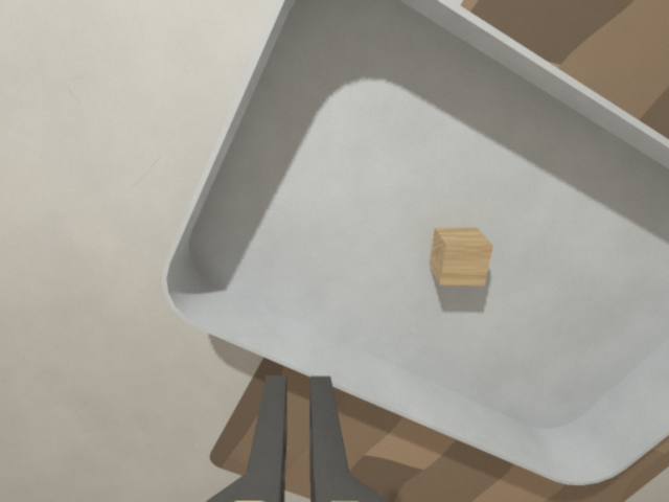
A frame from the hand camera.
Q1. Depth to the spot at (585, 424), please.
a. 27.0 cm
b. 18.1 cm
c. 12.2 cm
d. 8.2 cm
A1. a. 27.0 cm

Q2. Estimate the camera's range to the tray at (502, 158).
a. 11.9 cm
b. 34.7 cm
c. 20.3 cm
A2. c. 20.3 cm

Q3. Estimate the distance that separates the tray at (502, 158) and the spot at (446, 306).
a. 8.1 cm
b. 3.8 cm
c. 37.7 cm
d. 17.5 cm
A3. a. 8.1 cm

Q4. I'm trying to tell which is farther from the camera, the block at (460, 256) or the spot at (461, 381).
a. the spot at (461, 381)
b. the block at (460, 256)
A4. a. the spot at (461, 381)

Q5. Give me the depth of the spot at (548, 411).
a. 27.2 cm
b. 45.2 cm
A5. a. 27.2 cm

Q6. farther from camera: the spot at (188, 36) than the spot at (464, 325)?
a. No
b. Yes
A6. a. No

Q7. dist the spot at (464, 325) to the spot at (152, 408)?
a. 19.8 cm
b. 31.6 cm
A7. a. 19.8 cm

